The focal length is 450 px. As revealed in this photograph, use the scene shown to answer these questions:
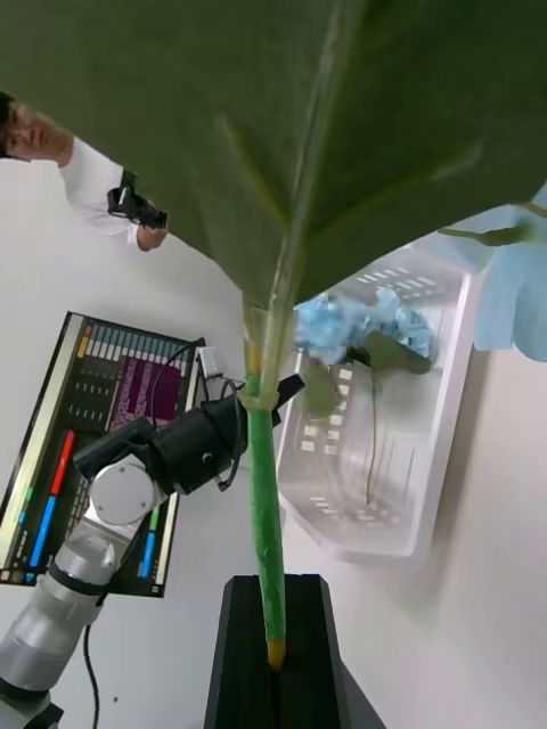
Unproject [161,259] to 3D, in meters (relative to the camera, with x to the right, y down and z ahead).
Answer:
(-0.509, -0.512, 2.142)

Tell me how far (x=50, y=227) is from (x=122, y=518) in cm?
191.0

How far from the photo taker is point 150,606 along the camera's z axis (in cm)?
196.1

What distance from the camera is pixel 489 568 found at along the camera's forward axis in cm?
42.9

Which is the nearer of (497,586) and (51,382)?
(497,586)

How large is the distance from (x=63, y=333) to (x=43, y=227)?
0.520 m

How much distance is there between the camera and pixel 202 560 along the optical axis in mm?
2059

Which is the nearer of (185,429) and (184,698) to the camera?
(185,429)

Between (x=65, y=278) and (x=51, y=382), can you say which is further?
(x=65, y=278)

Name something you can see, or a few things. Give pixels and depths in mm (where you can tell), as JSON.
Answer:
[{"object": "big green leaf", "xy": [296, 127]}, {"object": "monitor", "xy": [98, 384], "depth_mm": 1876}]

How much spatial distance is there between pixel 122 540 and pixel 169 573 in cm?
171.9

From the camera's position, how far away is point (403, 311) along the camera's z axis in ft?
1.913

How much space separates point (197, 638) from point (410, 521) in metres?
1.889

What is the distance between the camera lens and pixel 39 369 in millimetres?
1920

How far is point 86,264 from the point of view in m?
2.036

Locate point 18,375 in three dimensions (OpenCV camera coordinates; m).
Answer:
(-1.056, 0.039, 1.889)

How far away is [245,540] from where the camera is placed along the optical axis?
2.149 meters

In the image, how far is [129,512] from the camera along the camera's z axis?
1.552 ft
